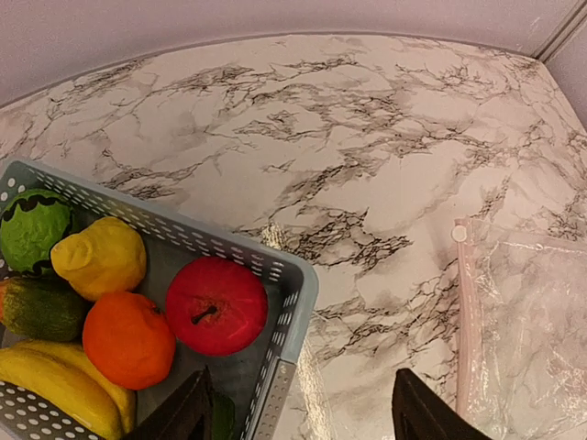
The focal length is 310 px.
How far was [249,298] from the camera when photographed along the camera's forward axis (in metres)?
0.202

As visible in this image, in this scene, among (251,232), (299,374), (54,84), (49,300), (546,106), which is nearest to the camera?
(49,300)

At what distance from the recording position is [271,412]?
162 millimetres

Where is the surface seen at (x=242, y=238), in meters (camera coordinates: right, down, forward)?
(-0.036, 0.008, 0.196)

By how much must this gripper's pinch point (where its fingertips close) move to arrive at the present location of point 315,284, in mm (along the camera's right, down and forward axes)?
(9, -16, 101)

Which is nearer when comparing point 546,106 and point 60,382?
point 60,382

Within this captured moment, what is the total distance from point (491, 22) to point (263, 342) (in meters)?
0.656

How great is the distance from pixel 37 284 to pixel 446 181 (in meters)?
0.428

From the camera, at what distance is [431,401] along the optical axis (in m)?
0.068

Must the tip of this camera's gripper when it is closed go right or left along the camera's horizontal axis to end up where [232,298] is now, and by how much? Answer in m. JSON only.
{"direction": "left", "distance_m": 0.045}

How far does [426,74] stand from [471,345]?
36.9cm

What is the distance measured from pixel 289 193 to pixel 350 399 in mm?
203

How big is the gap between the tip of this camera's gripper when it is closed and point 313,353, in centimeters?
17.4

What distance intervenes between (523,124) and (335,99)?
1.083ft

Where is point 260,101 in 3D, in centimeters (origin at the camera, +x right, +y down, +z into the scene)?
(-4.5, -14.4, 33.6)

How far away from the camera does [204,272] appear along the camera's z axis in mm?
204

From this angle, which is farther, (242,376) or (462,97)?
(462,97)

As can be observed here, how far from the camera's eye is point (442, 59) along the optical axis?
16.40 inches

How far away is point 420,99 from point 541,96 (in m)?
0.333

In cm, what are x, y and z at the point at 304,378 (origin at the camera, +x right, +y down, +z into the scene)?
(0.5, 13.3, 24.8)

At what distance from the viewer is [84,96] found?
313 mm

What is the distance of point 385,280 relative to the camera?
0.287 metres

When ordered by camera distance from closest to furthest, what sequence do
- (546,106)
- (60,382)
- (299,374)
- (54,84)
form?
(60,382) < (299,374) < (54,84) < (546,106)

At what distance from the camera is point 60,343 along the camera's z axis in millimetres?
192

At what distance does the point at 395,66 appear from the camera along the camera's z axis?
1.278ft

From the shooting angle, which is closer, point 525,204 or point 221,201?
point 221,201

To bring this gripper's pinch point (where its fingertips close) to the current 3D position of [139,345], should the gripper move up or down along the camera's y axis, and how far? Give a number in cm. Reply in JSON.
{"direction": "down", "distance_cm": 2.6}
